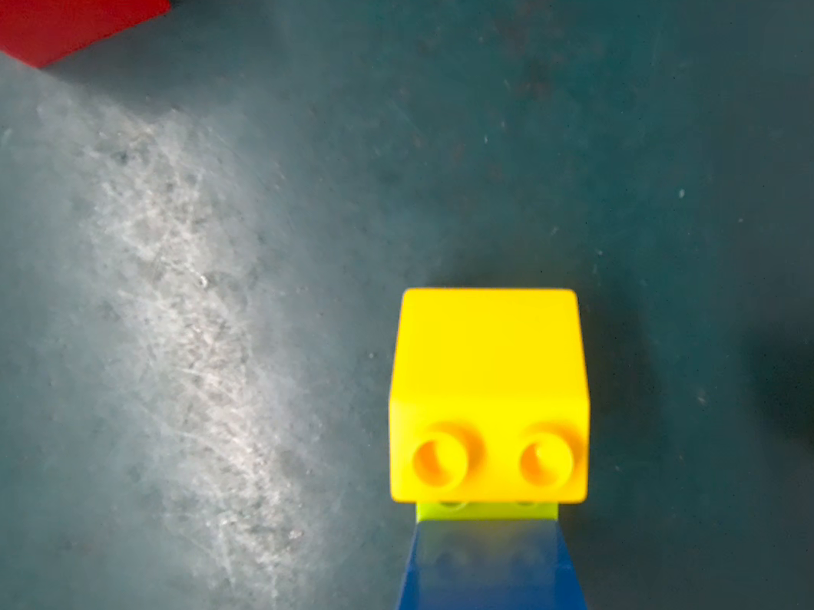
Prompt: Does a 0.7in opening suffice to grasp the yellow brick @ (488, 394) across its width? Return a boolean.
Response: false

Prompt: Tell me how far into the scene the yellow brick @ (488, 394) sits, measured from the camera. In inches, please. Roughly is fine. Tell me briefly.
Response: From the lens, the yellow brick @ (488, 394) is about 4in away.

